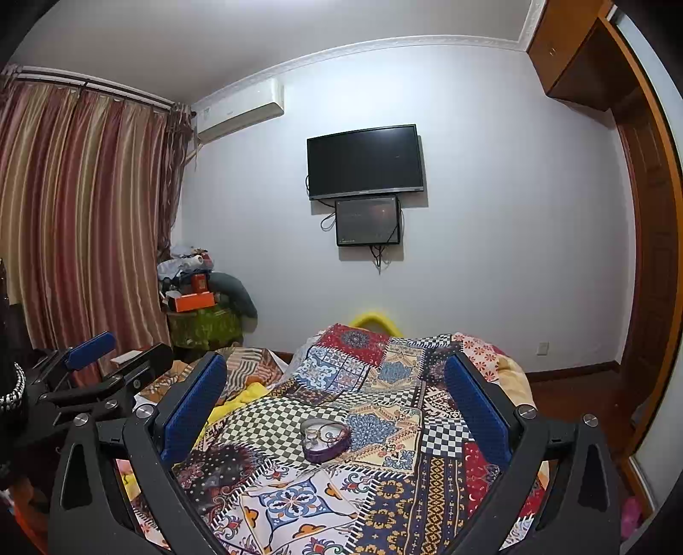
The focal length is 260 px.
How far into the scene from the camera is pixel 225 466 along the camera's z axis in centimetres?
35.8

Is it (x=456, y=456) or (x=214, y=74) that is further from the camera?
(x=214, y=74)

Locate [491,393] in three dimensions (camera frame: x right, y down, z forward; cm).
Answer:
(6.5, 4.5, 8.6)

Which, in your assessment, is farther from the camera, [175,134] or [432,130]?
[175,134]

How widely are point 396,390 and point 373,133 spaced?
4.811ft

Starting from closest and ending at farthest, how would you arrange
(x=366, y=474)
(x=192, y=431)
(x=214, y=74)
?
(x=192, y=431) → (x=366, y=474) → (x=214, y=74)

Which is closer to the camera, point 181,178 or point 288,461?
point 288,461

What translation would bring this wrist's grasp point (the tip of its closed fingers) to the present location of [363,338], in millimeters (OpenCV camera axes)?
(119, 180, 867)

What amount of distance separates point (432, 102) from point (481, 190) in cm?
67.3

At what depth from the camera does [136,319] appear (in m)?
1.54

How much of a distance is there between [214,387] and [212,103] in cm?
264.8

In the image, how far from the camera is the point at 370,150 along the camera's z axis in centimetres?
148.4

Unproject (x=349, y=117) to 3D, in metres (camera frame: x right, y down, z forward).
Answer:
(0.117, -1.130, 1.551)

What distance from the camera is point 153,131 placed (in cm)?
164.4

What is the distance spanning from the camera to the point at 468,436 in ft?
1.36

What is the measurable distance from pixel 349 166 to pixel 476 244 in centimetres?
92.0

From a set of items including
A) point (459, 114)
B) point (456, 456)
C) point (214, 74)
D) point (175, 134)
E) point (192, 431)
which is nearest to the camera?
point (192, 431)

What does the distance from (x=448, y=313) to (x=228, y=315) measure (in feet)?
5.03

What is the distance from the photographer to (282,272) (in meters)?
1.87

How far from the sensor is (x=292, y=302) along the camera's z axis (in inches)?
74.19

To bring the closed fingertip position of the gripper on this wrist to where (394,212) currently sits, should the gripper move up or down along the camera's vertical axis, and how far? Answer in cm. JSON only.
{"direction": "up", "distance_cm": 44.9}

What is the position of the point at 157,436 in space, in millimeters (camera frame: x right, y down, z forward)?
(-59, 52, 63)

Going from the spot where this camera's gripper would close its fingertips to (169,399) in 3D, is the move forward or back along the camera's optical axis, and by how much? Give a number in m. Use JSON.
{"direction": "back", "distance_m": 0.051}

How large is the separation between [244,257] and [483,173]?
1.80 metres

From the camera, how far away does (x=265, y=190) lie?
1.83 meters

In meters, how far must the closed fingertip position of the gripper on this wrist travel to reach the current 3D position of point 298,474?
0.38

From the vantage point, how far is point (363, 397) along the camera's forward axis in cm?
66.4
